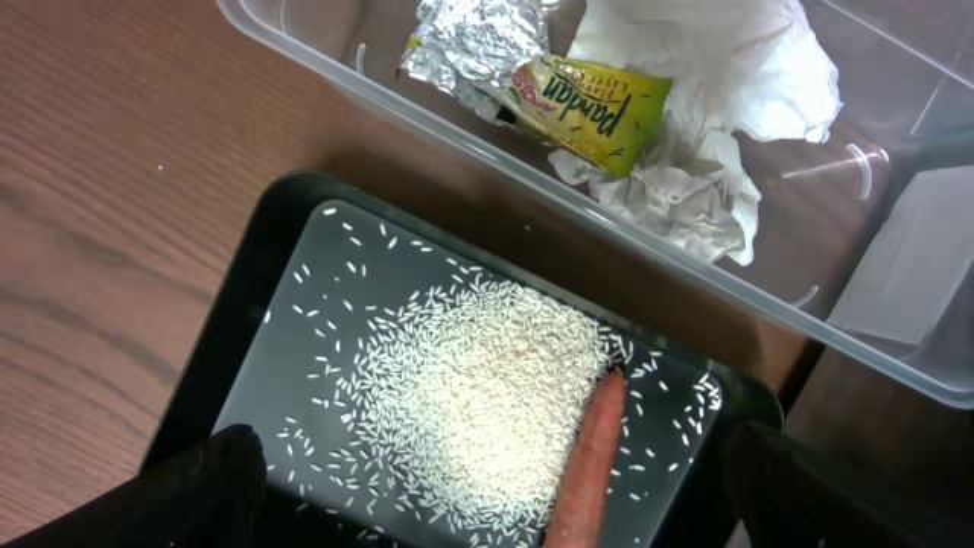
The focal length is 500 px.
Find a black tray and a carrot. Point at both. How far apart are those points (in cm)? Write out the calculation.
Black tray: at (691, 518), depth ≈ 26.8 cm
Carrot: at (580, 504), depth ≈ 24.9 cm
Difference across the image ≈ 6.6 cm
Depth difference = 26.8 - 24.9 = 1.9 cm
Distance = √(difference across the image² + depth difference²) = √(6.6² + 1.9²) = 6.9 cm
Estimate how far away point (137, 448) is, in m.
0.269
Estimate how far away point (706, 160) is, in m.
0.224
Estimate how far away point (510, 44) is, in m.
0.246
